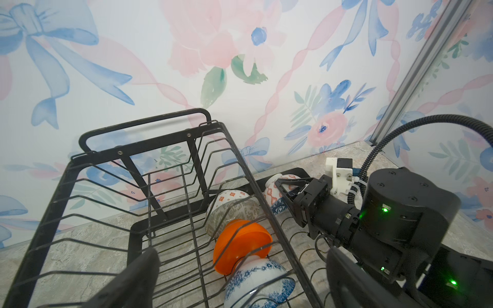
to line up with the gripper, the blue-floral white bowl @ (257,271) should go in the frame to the left.
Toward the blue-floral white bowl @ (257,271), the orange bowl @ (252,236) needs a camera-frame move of 4 millimetres to the right, 22 millimetres down and 57 millimetres back.
